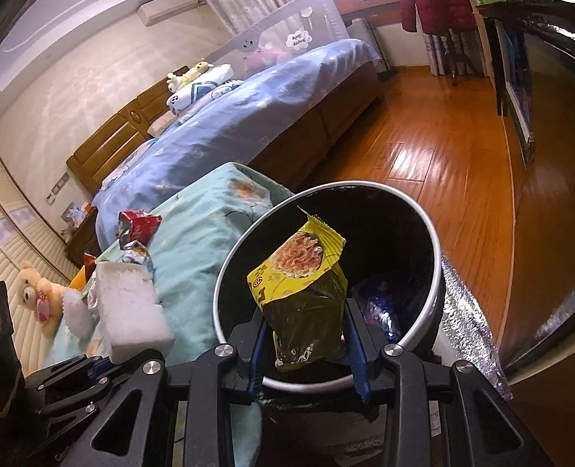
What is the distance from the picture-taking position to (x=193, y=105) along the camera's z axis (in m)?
1.479

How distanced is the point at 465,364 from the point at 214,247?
235mm

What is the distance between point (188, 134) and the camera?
671mm

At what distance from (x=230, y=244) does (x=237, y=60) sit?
225.1 centimetres

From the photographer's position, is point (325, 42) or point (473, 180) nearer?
point (473, 180)

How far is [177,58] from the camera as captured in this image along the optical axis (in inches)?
82.27

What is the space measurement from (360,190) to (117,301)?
0.700 feet

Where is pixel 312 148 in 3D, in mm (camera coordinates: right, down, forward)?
(103, -364, 1008)

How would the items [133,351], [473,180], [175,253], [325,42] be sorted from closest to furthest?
[133,351] → [175,253] → [473,180] → [325,42]

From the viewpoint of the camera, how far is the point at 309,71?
90.0 cm

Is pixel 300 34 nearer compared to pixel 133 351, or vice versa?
pixel 133 351

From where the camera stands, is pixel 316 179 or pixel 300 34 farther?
pixel 300 34

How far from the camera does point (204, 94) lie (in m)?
1.473

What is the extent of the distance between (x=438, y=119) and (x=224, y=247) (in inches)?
49.61

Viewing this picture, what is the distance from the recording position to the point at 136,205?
0.560m

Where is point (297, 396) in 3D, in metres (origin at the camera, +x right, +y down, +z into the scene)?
(0.004, 0.097, 0.124)

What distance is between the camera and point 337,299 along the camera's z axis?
0.097 metres

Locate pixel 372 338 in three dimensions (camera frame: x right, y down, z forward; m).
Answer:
(0.031, 0.039, 0.081)

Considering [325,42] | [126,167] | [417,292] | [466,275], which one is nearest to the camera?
[417,292]

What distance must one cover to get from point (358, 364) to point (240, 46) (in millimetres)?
2377

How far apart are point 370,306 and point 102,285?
0.268 meters

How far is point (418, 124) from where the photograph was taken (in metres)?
1.026

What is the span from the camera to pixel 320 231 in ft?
0.355
